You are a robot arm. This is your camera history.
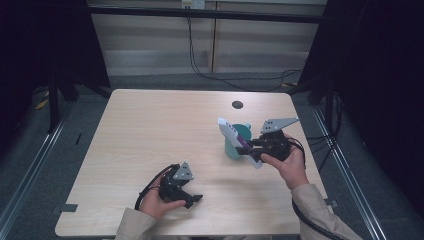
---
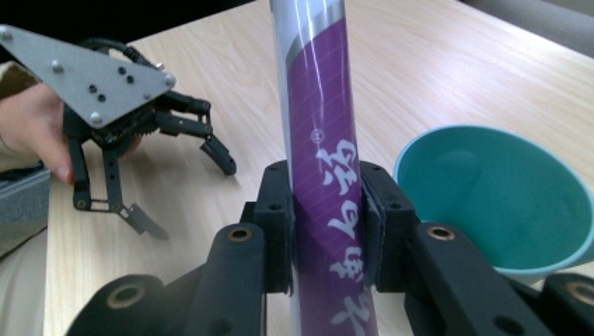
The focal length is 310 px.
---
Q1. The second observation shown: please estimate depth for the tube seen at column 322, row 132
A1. 8.3 cm

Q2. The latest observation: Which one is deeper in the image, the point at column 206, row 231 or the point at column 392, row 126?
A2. the point at column 392, row 126

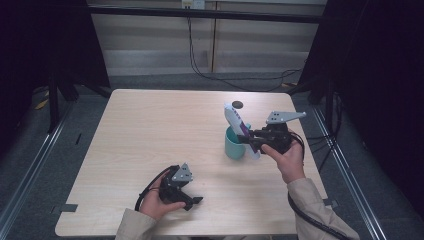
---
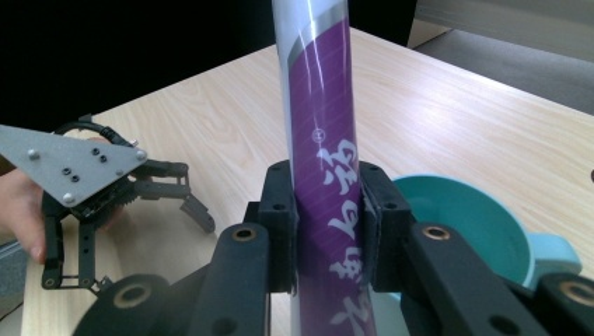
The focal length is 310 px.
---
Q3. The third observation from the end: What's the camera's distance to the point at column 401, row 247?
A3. 7.6 cm

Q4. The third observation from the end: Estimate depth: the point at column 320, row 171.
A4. 8.3 cm

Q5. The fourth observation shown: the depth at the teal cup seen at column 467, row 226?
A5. 19.1 cm

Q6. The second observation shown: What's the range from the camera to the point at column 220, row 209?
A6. 27.5 cm

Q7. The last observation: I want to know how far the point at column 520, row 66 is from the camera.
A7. 168.2 cm

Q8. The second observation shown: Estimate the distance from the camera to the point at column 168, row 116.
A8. 26.2 cm

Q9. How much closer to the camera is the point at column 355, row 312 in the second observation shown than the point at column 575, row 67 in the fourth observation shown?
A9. 151.4 cm

